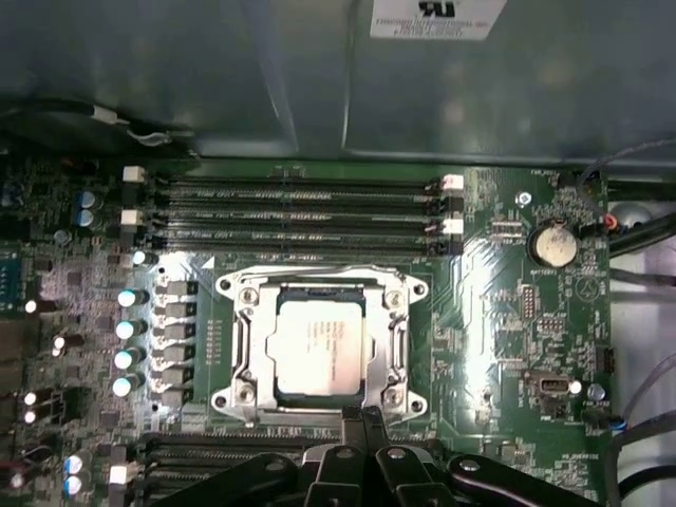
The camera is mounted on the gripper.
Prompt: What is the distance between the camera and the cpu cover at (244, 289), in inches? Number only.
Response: 7.8

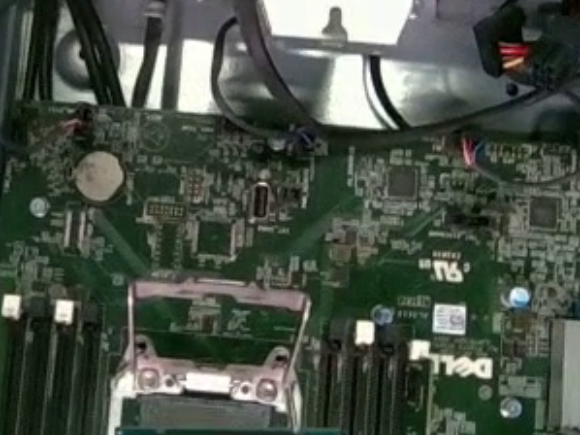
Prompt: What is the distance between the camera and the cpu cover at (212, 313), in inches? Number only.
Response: 12.1

